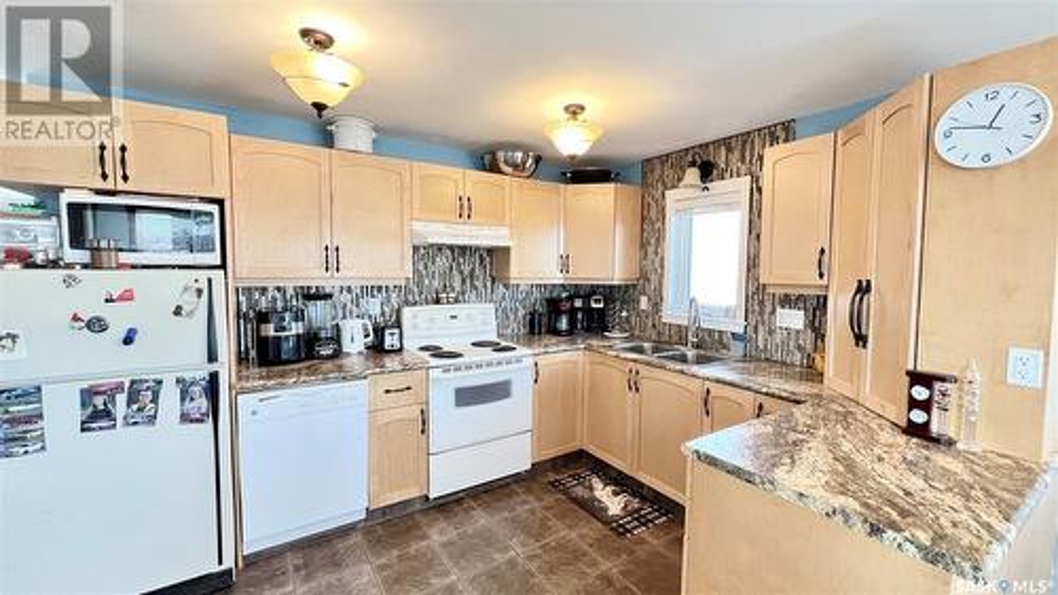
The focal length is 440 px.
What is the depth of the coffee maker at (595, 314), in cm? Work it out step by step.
Opposite edges: (597, 294), (597, 334)
Real span ≈ 36.3 cm
Span in the image = 334 - 294 = 40 px
Depth = focal length × real span / span in the image = 440 × 36.3 / 40 = 399.3 cm
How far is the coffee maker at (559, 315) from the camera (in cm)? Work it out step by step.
Opposite edges: (559, 296), (559, 335)
Real span ≈ 33.5 cm
Span in the image = 335 - 296 = 39 px
Depth = focal length × real span / span in the image = 440 × 33.5 / 39 = 377.9 cm
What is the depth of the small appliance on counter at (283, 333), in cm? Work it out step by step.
Opposite edges: (281, 308), (281, 364)
Real span ≈ 31.4 cm
Span in the image = 364 - 308 = 56 px
Depth = focal length × real span / span in the image = 440 × 31.4 / 56 = 246.7 cm
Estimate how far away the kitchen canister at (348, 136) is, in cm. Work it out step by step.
Opposite edges: (329, 133), (377, 133)
Real span ≈ 28.7 cm
Span in the image = 377 - 329 = 48 px
Depth = focal length × real span / span in the image = 440 × 28.7 / 48 = 263.1 cm
